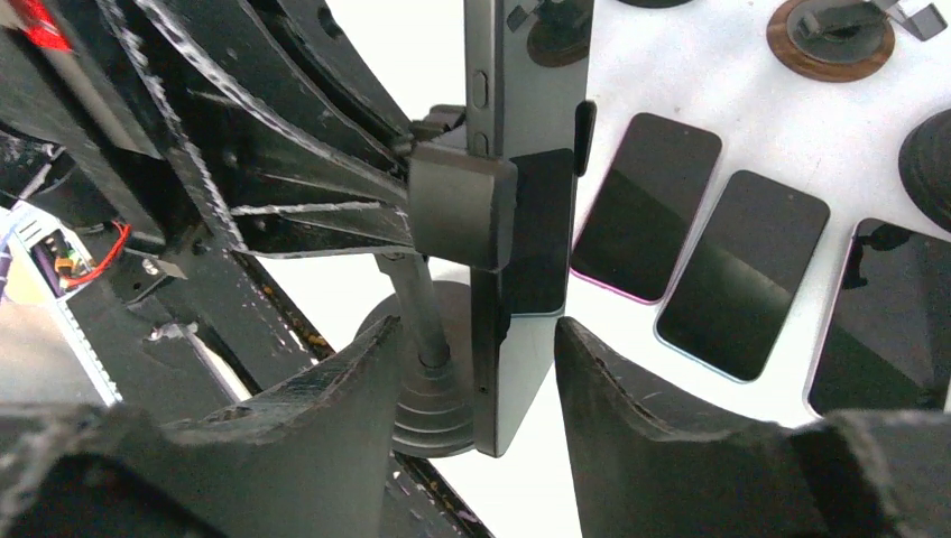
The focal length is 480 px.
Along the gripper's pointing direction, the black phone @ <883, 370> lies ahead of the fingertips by 5.7 cm.
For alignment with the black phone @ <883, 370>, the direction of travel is right.
